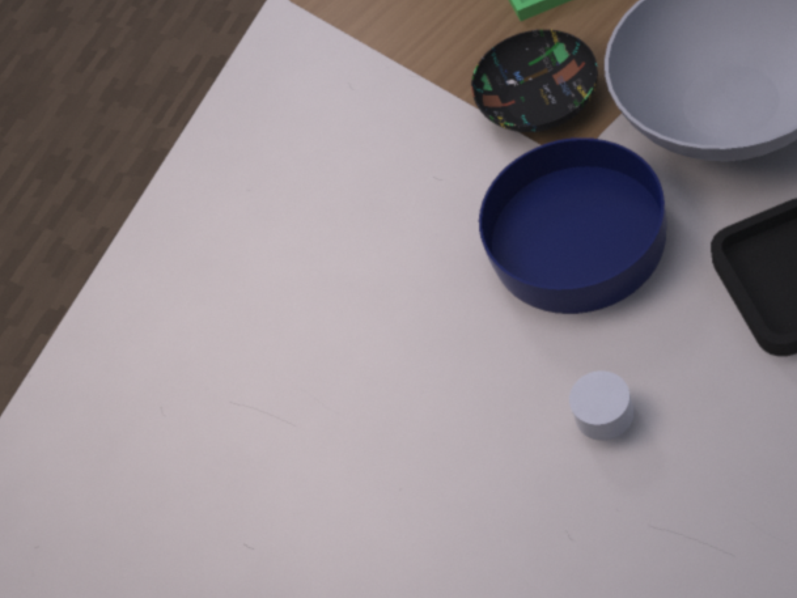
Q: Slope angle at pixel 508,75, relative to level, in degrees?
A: 28°.
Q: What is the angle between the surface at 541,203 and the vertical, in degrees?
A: 90°.
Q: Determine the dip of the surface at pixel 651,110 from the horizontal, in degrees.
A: 39°.
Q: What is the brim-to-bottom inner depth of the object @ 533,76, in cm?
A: 2.5 cm.
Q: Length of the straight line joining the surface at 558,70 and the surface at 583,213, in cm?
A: 15.6 cm.
